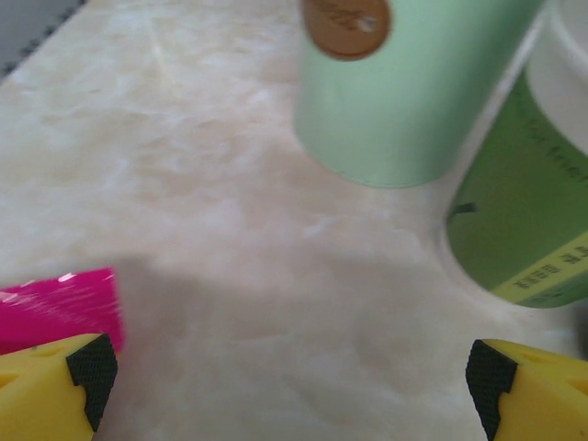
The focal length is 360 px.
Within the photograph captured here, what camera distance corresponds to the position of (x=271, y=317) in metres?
0.160

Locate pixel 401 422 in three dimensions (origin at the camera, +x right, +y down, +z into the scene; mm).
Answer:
(44, 77, 139)

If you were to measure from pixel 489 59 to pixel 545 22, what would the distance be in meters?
0.048

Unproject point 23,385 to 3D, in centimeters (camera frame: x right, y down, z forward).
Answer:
(-4.9, 3.0, 6.7)

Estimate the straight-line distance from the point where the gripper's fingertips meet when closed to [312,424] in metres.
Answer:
0.062

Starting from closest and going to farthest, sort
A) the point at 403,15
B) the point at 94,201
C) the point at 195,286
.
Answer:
the point at 403,15 < the point at 195,286 < the point at 94,201

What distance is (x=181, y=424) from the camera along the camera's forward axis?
0.448 ft

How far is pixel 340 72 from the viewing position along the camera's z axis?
15.6 cm

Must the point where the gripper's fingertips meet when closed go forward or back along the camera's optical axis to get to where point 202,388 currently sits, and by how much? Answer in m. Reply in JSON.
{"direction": "forward", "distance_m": 0.050}

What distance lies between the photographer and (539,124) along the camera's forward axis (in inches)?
3.86

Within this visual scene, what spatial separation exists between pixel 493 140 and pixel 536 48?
32mm

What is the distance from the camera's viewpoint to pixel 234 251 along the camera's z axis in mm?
178

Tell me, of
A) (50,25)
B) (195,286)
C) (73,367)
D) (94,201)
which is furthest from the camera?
(50,25)

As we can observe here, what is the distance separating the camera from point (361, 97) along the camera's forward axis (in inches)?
6.27

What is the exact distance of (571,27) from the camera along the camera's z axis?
86 millimetres

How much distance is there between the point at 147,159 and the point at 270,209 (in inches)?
3.12

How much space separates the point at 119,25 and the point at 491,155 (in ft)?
0.961

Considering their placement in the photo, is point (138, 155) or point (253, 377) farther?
point (138, 155)

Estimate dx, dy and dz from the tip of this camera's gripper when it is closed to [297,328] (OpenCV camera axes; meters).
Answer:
(0.003, 0.012, 0.064)

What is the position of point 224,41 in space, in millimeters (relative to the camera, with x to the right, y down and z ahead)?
(-48, -139, 275)

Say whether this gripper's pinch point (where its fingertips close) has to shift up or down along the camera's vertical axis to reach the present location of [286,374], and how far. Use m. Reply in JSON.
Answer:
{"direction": "down", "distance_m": 0.027}

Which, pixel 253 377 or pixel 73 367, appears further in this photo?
pixel 253 377

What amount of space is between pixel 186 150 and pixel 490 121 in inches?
7.64

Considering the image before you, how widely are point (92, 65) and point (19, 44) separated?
0.116 meters

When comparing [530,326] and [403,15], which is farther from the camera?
[530,326]

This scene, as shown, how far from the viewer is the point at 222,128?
8.81 inches

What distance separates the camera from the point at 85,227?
182 millimetres
